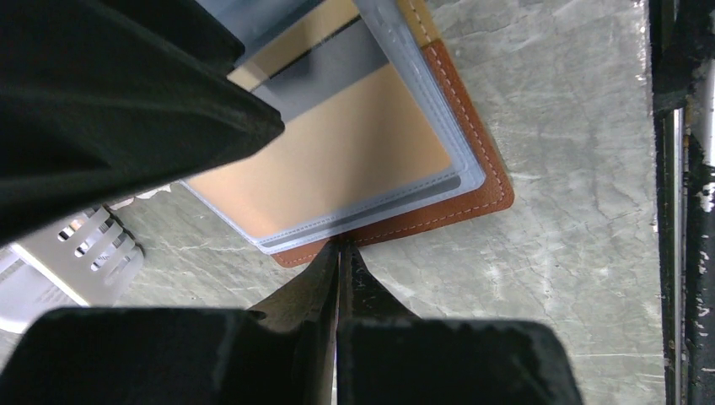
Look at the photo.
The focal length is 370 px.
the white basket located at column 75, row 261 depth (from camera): 153 mm.
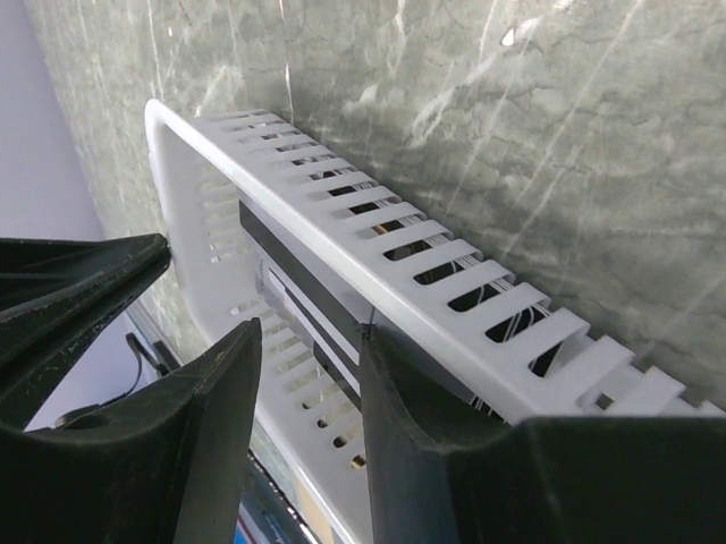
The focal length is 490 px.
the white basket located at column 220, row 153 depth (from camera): 138 mm.
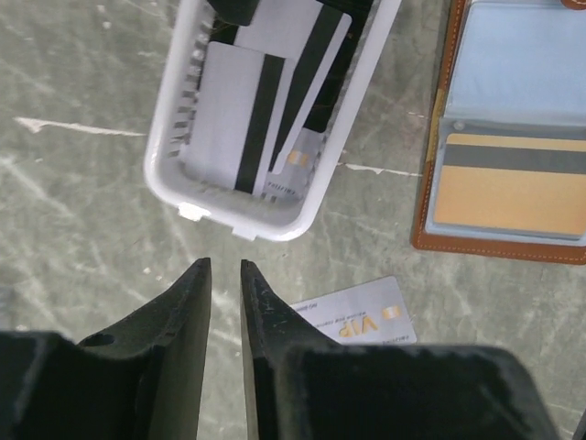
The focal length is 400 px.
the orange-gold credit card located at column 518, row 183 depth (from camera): 231 mm.
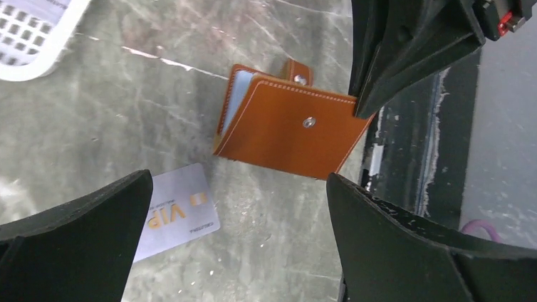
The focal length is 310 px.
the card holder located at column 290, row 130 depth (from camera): 209 mm.
